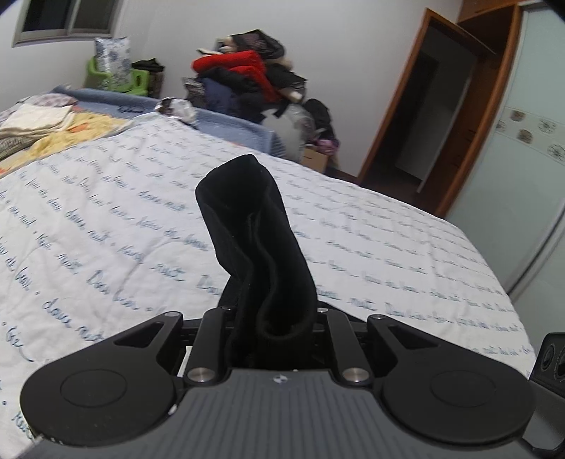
[INFO] more remote of the spot at <203, 89> and the spot at <421, 86>: spot at <421, 86>
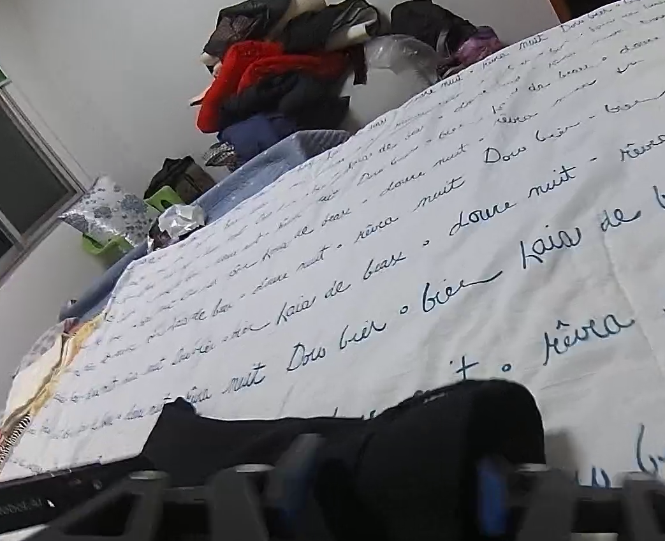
[INFO] more remote of the spot at <396, 244> and the spot at <215, 11>: spot at <215, 11>
